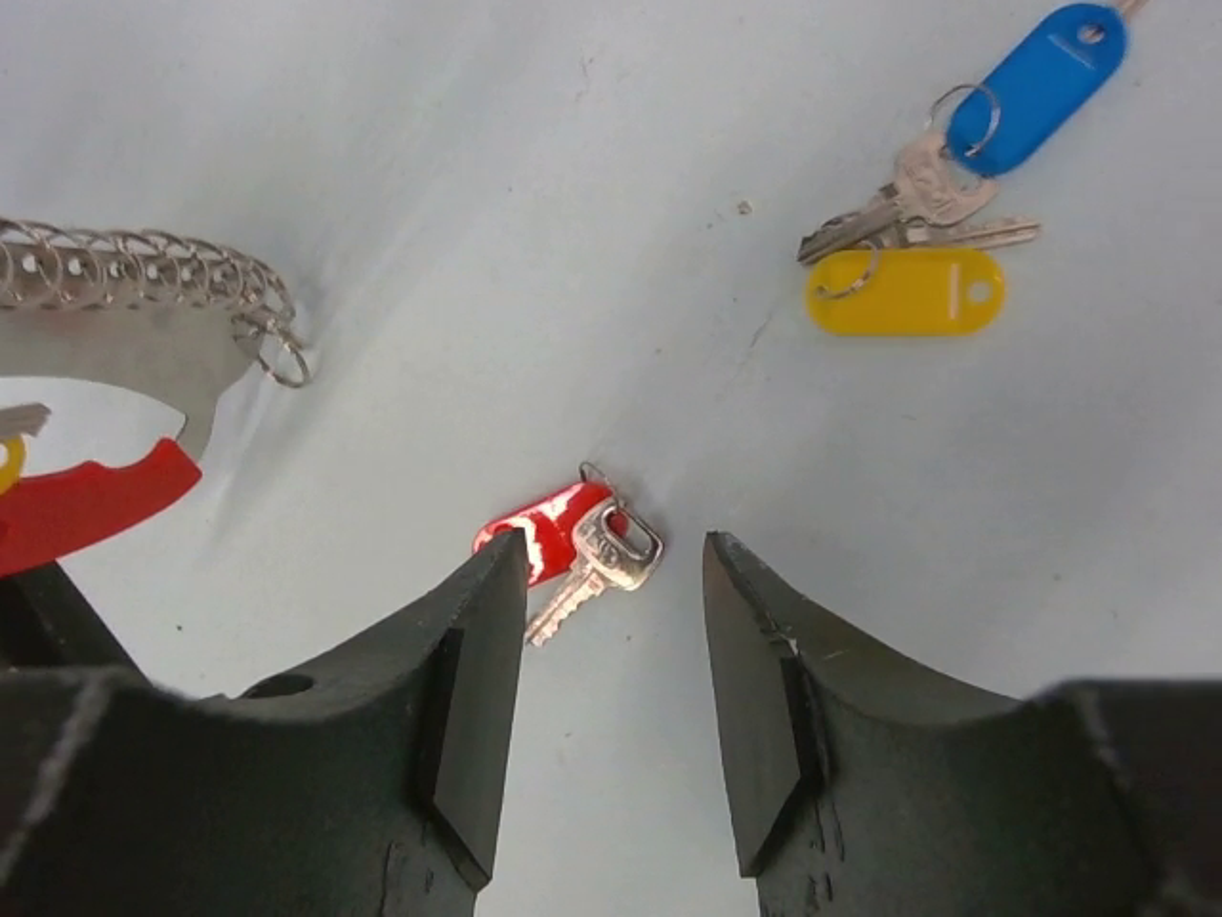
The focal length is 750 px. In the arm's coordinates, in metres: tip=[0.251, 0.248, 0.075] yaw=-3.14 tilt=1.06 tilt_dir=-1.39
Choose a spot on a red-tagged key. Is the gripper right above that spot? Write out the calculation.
Red-tagged key: at (548, 520)
Where the gripper would land: (680, 554)
Offset right in the picture ≈ -0.036 m
Offset up in the picture ≈ 0.010 m
Picture right, in the arm's axes = (cos(yaw), sin(yaw)) = (cos(-3.14), sin(-3.14)) = (-1.000, -0.002)
Picture up, in the arm's axes = (-sin(yaw), cos(yaw)) = (0.002, -1.000)
Move = offset right * picture right + offset up * picture up = -0.036 * (-1.000, -0.002) + 0.010 * (0.002, -1.000) = (0.036, -0.010) m
New position = tip + move = (0.251, 0.248) + (0.036, -0.010) = (0.287, 0.238) m
Distance to move = sqrt(0.036^2 + (-0.010)^2) = 0.037 m
Lined up (within 0.02 m)? 0.037 >= 0.02, so no
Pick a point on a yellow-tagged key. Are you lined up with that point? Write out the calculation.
Yellow-tagged key: at (892, 291)
Where the gripper would land: (680, 554)
Offset right in the picture ≈ 0.057 m
Offset up in the picture ≈ 0.064 m
Picture right, in the arm's axes = (cos(yaw), sin(yaw)) = (cos(-3.14), sin(-3.14)) = (-1.000, -0.002)
Picture up, in the arm's axes = (-sin(yaw), cos(yaw)) = (0.002, -1.000)
Move = offset right * picture right + offset up * picture up = 0.057 * (-1.000, -0.002) + 0.064 * (0.002, -1.000) = (-0.057, -0.064) m
New position = tip + move = (0.251, 0.248) + (-0.057, -0.064) = (0.194, 0.184) m
Distance to move = sqrt((-0.057)^2 + (-0.064)^2) = 0.086 m
Lined up (within 0.02 m)? 0.086 >= 0.02, so no
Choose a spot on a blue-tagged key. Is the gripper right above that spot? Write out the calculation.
Blue-tagged key: at (1066, 58)
Where the gripper would land: (680, 554)
Offset right in the picture ≈ 0.099 m
Offset up in the picture ≈ 0.116 m
Picture right, in the arm's axes = (cos(yaw), sin(yaw)) = (cos(-3.14), sin(-3.14)) = (-1.000, -0.002)
Picture up, in the arm's axes = (-sin(yaw), cos(yaw)) = (0.002, -1.000)
Move = offset right * picture right + offset up * picture up = 0.099 * (-1.000, -0.002) + 0.116 * (0.002, -1.000) = (-0.099, -0.116) m
New position = tip + move = (0.251, 0.248) + (-0.099, -0.116) = (0.152, 0.132) m
Distance to move = sqrt((-0.099)^2 + (-0.116)^2) = 0.153 m
Lined up (within 0.02 m)? 0.153 >= 0.02, so no
